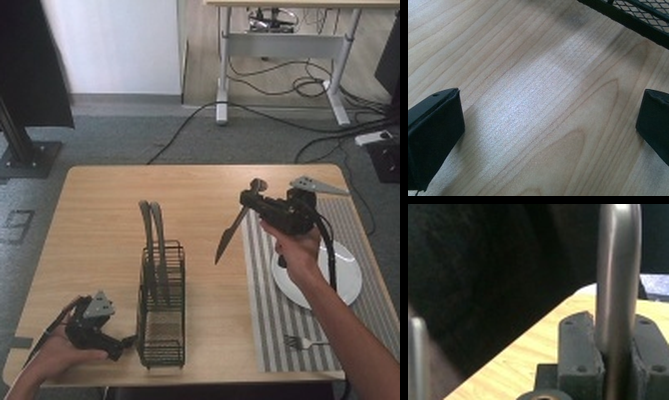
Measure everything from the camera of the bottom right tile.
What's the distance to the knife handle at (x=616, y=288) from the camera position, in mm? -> Around 79 millimetres
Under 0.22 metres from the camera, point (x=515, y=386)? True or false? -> False
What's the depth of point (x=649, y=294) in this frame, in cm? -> Around 181.7 centimetres
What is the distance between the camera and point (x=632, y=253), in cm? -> Around 7.7 centimetres
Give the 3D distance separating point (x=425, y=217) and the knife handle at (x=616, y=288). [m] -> Around 1.249 metres
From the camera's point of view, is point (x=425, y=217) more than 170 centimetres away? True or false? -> False
